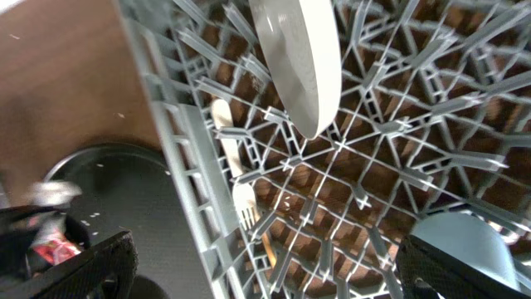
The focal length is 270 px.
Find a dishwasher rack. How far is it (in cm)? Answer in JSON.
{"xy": [181, 59], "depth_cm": 35.7}
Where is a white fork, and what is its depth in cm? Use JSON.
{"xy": [244, 196], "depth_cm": 33.4}
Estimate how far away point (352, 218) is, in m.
0.31
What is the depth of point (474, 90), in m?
0.28
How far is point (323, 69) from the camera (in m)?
0.16
